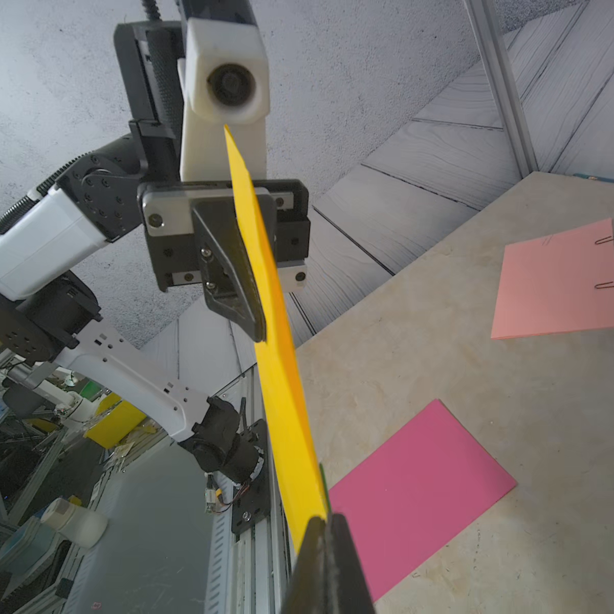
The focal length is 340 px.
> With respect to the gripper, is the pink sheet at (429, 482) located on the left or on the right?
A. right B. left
A
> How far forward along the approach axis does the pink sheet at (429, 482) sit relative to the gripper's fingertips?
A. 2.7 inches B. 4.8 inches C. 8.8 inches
C
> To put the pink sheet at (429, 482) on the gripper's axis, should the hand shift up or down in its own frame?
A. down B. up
A
